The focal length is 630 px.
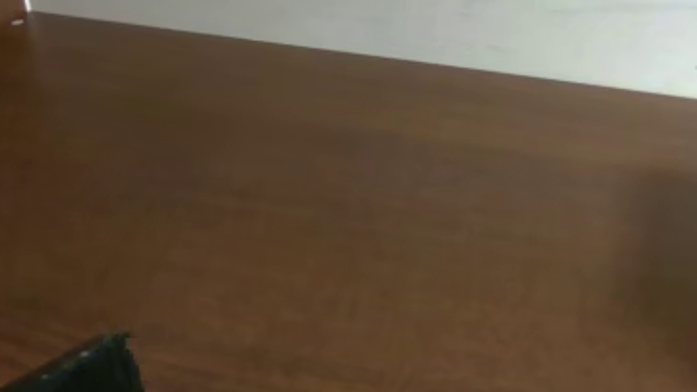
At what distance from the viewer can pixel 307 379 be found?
0.311 metres

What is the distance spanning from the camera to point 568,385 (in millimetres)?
301

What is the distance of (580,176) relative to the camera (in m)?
0.450

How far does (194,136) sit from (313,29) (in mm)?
205

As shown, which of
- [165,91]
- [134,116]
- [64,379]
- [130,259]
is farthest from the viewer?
[165,91]

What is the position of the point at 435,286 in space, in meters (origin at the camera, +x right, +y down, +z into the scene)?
(0.050, 0.051, 0.360)

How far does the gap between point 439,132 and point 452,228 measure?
127 mm

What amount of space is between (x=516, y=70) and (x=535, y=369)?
1.213 feet

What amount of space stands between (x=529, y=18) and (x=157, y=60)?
358 mm

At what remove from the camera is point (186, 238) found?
401 millimetres

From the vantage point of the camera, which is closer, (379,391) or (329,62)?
(379,391)

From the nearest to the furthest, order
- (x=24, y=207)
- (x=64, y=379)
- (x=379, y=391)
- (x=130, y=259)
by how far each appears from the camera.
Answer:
(x=64, y=379) < (x=379, y=391) < (x=130, y=259) < (x=24, y=207)

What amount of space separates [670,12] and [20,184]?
539 mm

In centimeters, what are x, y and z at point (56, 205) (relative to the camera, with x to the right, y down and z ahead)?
(-18.2, 0.5, 42.9)

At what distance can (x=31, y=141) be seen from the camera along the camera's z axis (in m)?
0.496

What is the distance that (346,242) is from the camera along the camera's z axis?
0.394m

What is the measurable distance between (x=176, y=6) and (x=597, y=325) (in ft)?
1.769

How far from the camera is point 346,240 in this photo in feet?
1.299

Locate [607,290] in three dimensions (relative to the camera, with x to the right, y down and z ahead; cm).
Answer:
(15.0, 5.5, 35.2)

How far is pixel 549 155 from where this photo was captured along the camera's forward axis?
0.477 metres

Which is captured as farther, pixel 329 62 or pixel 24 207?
pixel 329 62

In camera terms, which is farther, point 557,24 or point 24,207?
point 557,24

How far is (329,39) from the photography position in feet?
2.116
